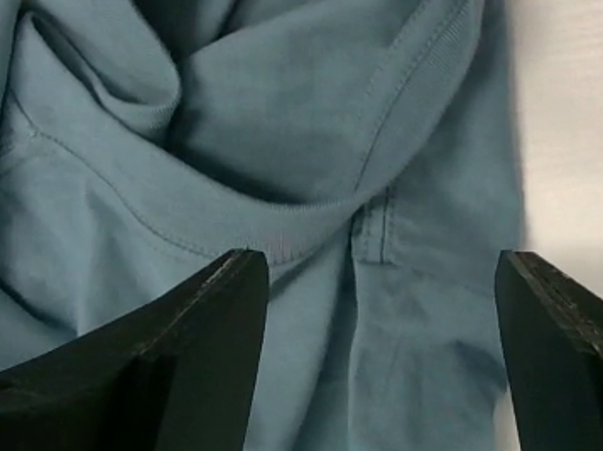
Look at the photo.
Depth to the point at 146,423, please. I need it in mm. 84
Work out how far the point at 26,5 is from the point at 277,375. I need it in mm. 147
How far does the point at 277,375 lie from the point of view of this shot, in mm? 227
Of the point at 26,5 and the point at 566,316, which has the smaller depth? point at 566,316
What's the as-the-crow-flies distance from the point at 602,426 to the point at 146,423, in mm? 55
